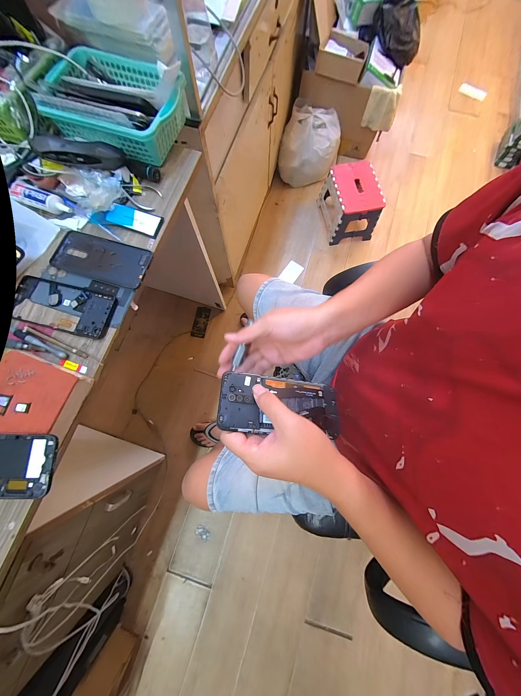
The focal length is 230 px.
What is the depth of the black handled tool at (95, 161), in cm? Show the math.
Opposite edges: (31, 145), (158, 169)
True size across the line of sight ≈ 22.5 cm
Size in the image = √((158 − 31)² + (169 − 145)²) = 129 px
Distance from the camera = focal length × true size ÷ size in the image = 230 × 22.5 ÷ 129 = 40.1 cm
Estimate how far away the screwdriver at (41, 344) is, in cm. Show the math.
Opposite edges: (14, 330), (67, 359)
True size across the line of sight ≈ 9.4 cm
Size in the image = √((67 − 14)² + (359 − 330)²) = 60 px
Distance from the camera = focal length × true size ÷ size in the image = 230 × 9.4 ÷ 60 = 36.0 cm
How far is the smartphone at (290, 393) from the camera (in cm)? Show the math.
Opposite edges: (218, 400), (337, 414)
True size across the line of sight ≈ 15.4 cm
Size in the image = √((337 − 218)² + (414 − 400)²) = 120 px
Distance from the camera = focal length × true size ÷ size in the image = 230 × 15.4 ÷ 120 = 29.5 cm
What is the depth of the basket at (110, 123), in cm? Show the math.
Opposite edges: (44, 75), (184, 123)
True size across the line of sight ≈ 26.8 cm
Size in the image = √((184 − 44)² + (123 − 75)²) = 148 px
Distance from the camera = focal length × true size ÷ size in the image = 230 × 26.8 ÷ 148 = 41.6 cm
